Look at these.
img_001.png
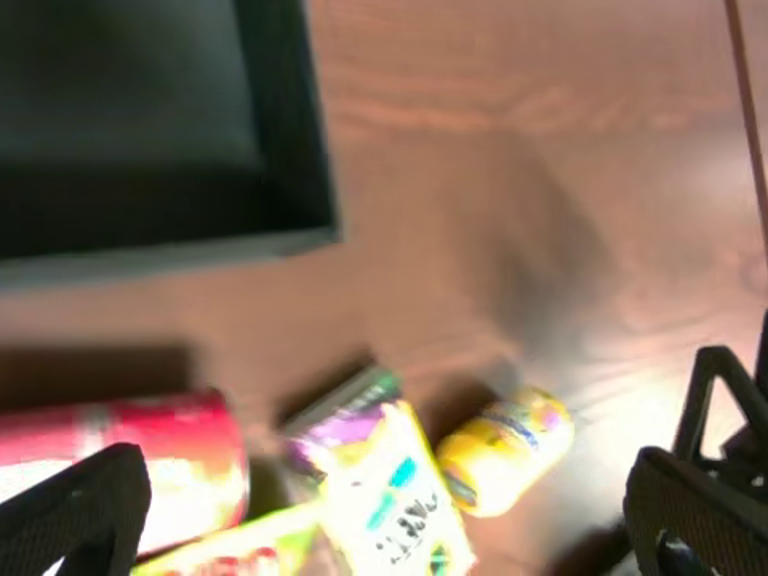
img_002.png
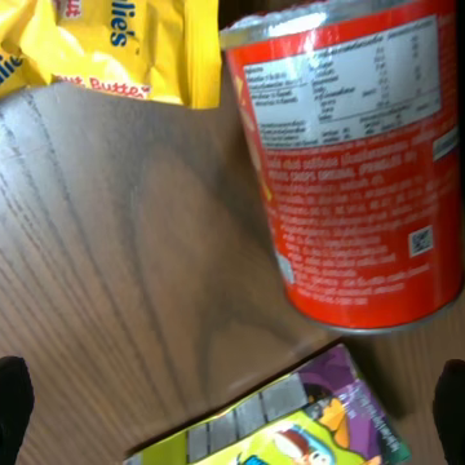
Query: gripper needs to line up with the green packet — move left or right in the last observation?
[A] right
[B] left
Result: A
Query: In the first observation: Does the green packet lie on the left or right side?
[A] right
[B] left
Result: B
